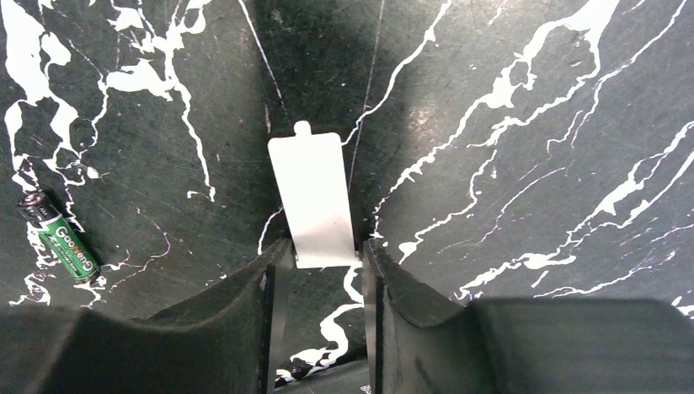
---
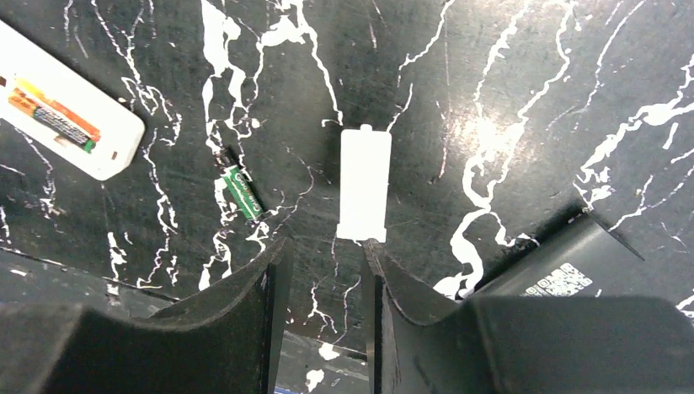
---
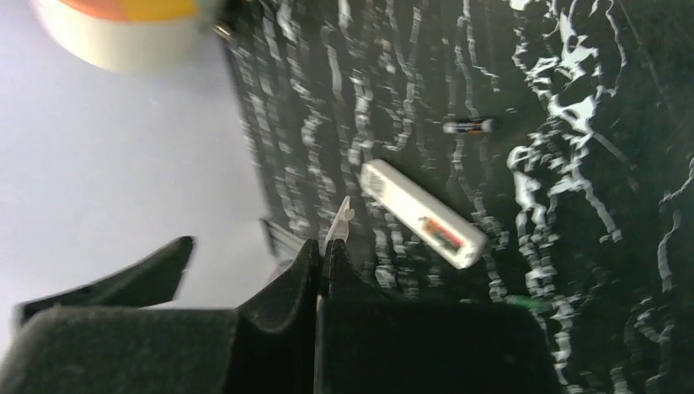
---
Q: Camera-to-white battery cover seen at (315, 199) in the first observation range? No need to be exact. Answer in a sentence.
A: Seen from the camera, the white battery cover seen at (315, 199) in the first observation lies at a depth of 134 millimetres.
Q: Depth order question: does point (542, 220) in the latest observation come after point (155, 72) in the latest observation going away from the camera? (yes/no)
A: no
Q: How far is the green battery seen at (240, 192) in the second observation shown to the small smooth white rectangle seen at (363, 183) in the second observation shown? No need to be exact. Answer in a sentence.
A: Taking depth into account, the green battery seen at (240, 192) in the second observation shown and the small smooth white rectangle seen at (363, 183) in the second observation shown are 66 millimetres apart.
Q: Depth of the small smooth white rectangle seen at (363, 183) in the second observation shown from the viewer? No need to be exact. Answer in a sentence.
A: The photo places the small smooth white rectangle seen at (363, 183) in the second observation shown at a depth of 189 millimetres.
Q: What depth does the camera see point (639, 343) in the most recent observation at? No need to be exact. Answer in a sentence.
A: Point (639, 343) in the most recent observation sits 253 millimetres from the camera.
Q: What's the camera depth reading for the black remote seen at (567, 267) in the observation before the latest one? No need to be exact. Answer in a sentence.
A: From the lens, the black remote seen at (567, 267) in the observation before the latest one is about 179 millimetres away.
